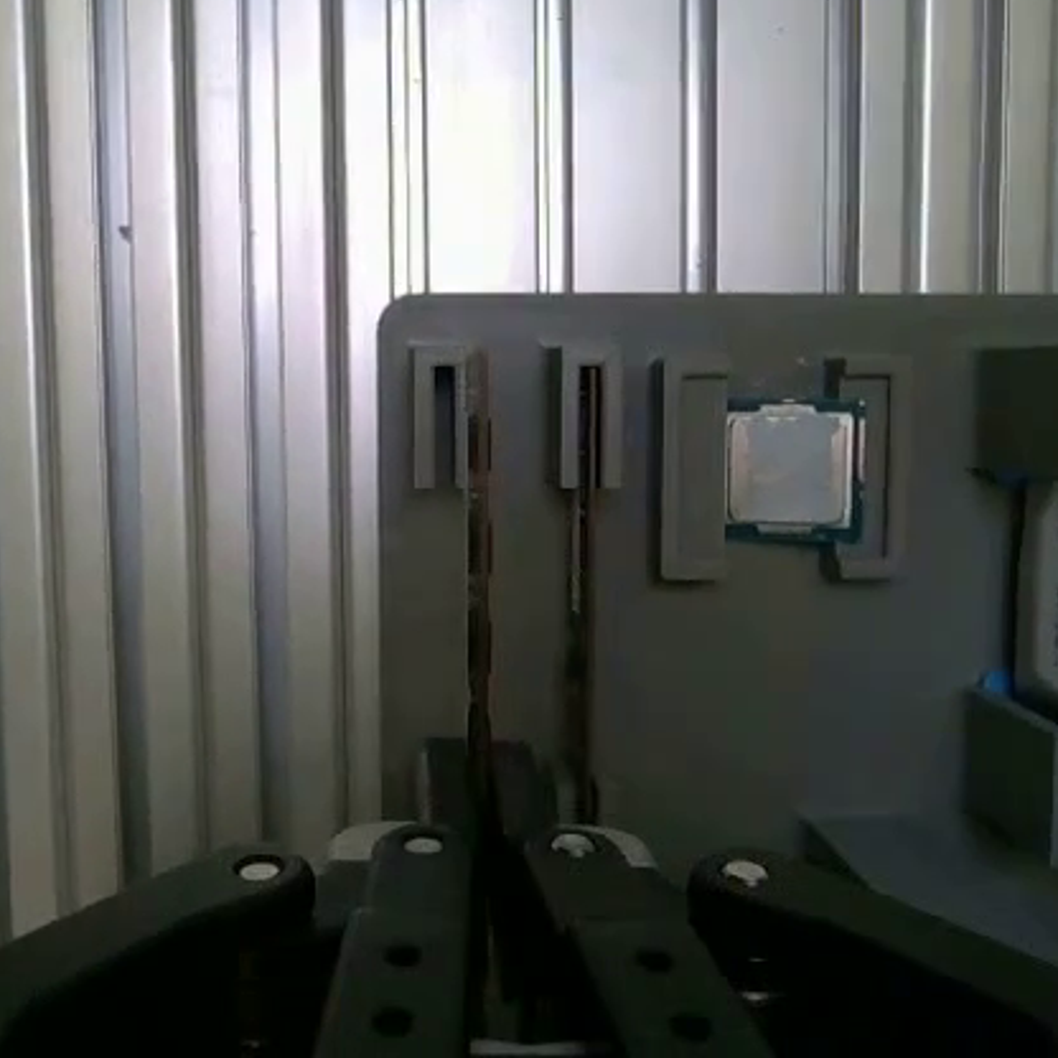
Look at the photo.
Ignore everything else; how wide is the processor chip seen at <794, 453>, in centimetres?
3.4 centimetres
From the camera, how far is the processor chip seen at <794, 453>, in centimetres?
25.8 centimetres
